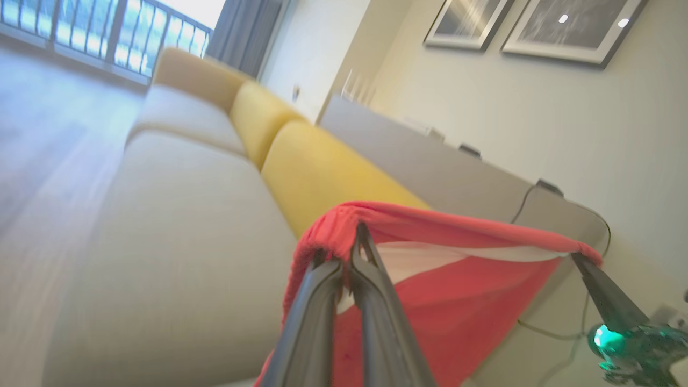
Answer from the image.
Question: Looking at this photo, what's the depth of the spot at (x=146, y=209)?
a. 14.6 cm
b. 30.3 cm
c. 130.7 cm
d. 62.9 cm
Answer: d

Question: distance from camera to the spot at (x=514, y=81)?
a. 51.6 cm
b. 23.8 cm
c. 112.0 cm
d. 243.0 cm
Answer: c

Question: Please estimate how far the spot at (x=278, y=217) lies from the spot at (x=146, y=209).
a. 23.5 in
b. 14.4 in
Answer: b

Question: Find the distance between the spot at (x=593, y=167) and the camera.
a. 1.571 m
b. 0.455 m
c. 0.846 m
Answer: c

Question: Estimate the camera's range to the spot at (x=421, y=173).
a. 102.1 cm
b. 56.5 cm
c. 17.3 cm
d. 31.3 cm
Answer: a

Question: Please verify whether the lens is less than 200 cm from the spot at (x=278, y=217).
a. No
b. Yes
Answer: b

